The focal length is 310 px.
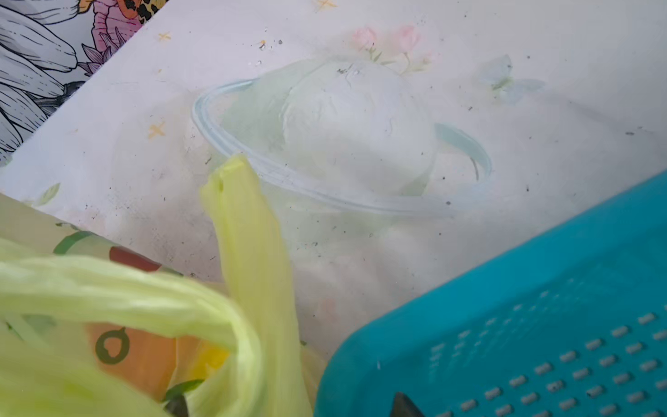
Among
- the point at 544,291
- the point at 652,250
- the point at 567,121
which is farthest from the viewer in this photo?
the point at 567,121

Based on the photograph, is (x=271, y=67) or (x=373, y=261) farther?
(x=271, y=67)

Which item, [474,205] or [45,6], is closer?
[474,205]

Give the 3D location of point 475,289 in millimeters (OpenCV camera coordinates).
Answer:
(46, 26, 108)

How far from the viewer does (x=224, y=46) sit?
34.5cm

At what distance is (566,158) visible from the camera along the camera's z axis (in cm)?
24.2

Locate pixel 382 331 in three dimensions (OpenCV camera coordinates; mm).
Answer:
(16, 40, 105)

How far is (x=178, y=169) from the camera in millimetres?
281

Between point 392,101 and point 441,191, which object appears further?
point 392,101

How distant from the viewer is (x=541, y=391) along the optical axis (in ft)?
0.598

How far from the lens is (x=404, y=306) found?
0.355 ft

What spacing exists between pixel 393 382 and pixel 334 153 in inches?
7.25

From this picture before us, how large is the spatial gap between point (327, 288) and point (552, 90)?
0.221m

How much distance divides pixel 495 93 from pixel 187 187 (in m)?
0.270

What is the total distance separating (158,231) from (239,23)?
9.58 inches

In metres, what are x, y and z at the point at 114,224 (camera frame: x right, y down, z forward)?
(-0.209, 0.014, 0.264)

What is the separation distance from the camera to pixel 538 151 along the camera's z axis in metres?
0.247

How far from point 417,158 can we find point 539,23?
15.3 cm

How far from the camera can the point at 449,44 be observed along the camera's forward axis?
0.984ft

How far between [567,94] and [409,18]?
14.7 cm

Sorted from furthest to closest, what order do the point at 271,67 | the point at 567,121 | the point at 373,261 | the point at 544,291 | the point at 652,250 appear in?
the point at 271,67
the point at 567,121
the point at 373,261
the point at 652,250
the point at 544,291

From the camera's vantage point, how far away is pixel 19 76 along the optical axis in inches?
13.30

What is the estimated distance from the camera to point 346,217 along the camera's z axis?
24.1cm
